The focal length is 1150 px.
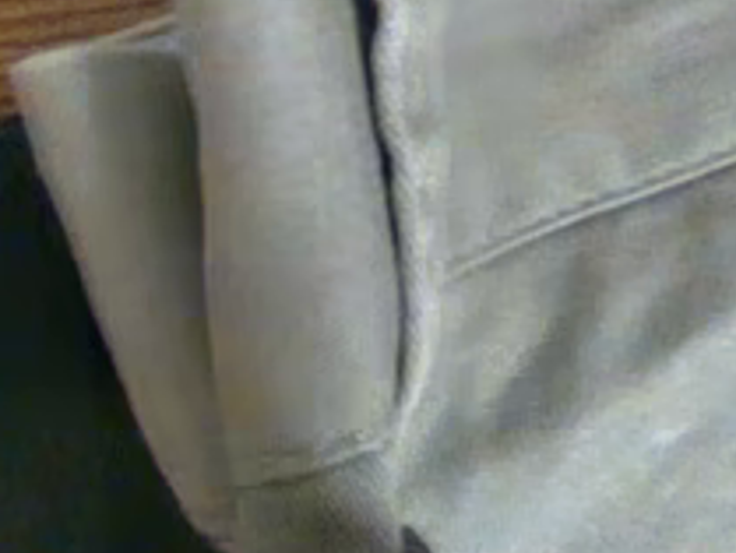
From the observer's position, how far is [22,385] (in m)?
0.108

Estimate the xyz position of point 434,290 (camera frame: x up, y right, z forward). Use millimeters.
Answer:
(-1, 7, 117)

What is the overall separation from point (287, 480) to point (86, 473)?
29 millimetres

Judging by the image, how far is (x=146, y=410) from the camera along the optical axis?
0.329 ft

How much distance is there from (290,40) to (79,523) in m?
0.050

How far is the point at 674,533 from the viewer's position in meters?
0.129

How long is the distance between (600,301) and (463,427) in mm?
21

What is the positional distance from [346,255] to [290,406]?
0.042 ft

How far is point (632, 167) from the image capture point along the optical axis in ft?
0.416

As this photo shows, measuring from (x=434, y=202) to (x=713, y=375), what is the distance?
38 millimetres

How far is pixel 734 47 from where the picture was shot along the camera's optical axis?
13.1cm

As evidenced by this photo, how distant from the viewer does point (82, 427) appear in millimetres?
106

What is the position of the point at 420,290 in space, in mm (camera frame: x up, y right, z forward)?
(-1, 5, 113)

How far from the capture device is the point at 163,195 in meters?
0.095

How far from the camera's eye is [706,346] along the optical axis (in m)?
0.128

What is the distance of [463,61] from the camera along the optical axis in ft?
0.386

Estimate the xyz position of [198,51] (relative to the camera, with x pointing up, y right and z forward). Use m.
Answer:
(0.018, -0.014, 0.090)

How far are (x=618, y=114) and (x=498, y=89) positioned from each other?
0.015 metres
